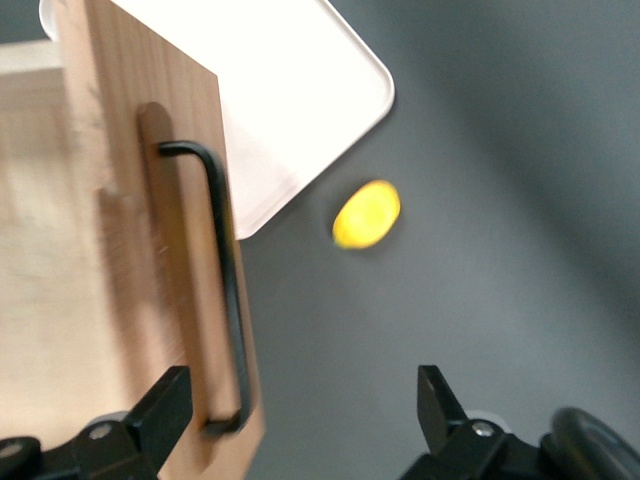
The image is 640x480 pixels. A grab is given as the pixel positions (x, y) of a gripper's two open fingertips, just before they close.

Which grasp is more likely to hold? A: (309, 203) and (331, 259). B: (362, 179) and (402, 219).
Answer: B

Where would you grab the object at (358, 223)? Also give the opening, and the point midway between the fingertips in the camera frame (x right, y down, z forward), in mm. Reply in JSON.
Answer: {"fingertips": [[344, 192], [389, 238]], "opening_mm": 74, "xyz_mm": [49, -28, 445]}

